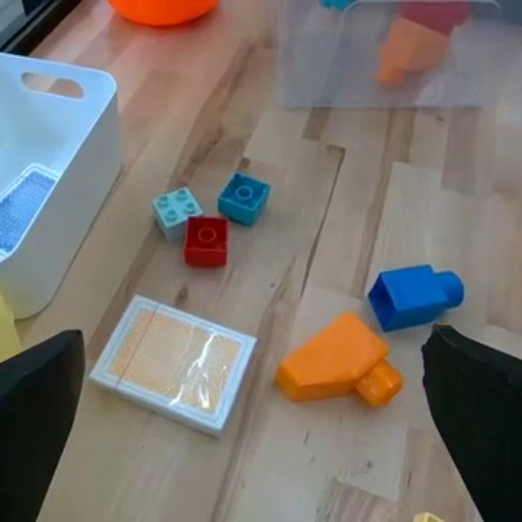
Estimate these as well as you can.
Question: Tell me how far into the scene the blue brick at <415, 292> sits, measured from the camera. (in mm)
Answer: 317

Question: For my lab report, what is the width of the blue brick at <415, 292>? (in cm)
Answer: 4.1

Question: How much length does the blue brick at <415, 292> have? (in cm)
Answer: 6.3

